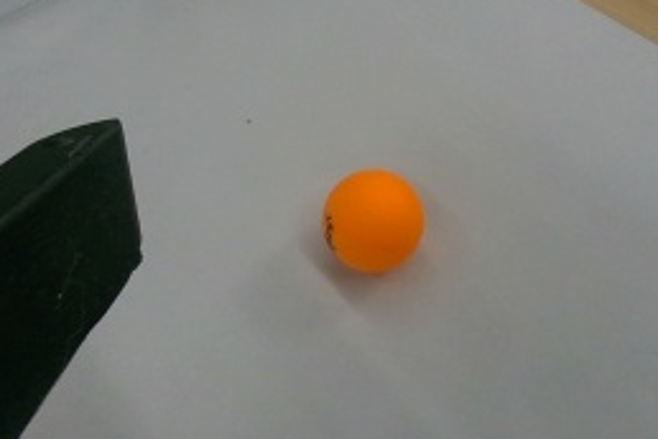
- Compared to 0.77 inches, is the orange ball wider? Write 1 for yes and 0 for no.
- 1
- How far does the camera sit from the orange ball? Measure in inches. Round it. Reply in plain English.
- I'd say 8 inches.
